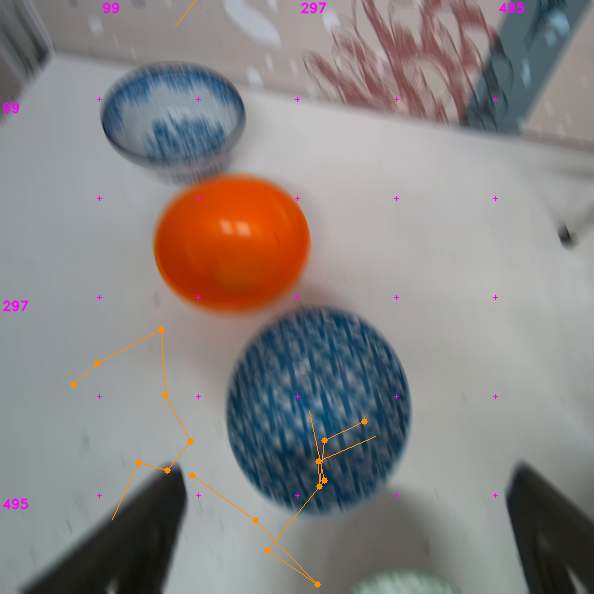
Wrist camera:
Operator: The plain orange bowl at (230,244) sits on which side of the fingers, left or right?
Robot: Left
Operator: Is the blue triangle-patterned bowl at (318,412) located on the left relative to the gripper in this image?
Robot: Yes
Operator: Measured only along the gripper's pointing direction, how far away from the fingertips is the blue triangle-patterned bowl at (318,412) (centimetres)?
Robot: 13cm
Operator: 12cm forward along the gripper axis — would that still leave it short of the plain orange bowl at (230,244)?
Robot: Yes
